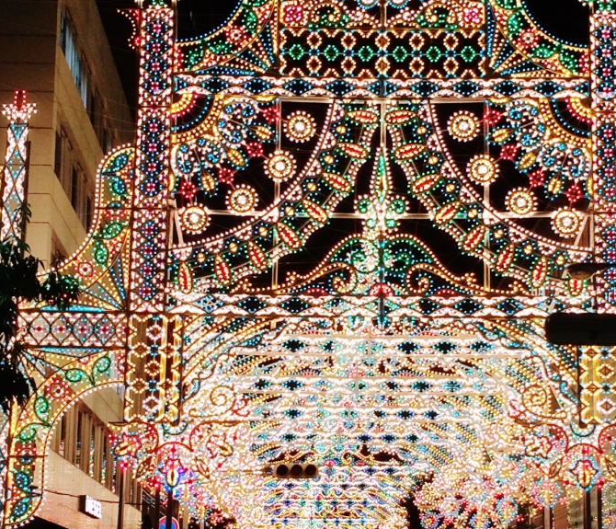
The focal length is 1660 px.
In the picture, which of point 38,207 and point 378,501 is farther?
point 378,501

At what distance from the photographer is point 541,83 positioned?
1131 inches

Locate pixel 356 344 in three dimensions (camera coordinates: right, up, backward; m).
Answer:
(0.94, -1.56, -32.51)

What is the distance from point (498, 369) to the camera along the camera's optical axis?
35188 mm

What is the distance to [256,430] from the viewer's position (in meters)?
43.4

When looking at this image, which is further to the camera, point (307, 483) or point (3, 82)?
point (307, 483)

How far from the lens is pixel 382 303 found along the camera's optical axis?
2873 cm

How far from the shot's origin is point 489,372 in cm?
3551

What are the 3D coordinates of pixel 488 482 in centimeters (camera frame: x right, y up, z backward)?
(528, -637, -4855)

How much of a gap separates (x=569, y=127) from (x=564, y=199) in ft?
12.2

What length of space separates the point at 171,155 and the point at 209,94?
49.7 inches

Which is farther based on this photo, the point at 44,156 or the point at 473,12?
the point at 44,156

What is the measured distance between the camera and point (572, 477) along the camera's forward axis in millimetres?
29543

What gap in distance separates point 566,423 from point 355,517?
47.2m

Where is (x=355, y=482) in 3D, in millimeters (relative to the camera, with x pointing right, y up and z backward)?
(1698, -7791, -59619)

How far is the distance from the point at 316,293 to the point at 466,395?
10696 millimetres

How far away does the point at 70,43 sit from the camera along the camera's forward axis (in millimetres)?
44482

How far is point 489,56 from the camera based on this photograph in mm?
28821

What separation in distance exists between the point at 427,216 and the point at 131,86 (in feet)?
137

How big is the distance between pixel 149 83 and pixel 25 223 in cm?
323

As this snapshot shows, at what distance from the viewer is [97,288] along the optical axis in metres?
28.7

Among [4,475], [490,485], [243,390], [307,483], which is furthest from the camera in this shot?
[307,483]

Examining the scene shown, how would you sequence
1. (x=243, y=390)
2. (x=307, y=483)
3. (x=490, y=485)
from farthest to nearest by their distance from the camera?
(x=307, y=483) > (x=490, y=485) > (x=243, y=390)
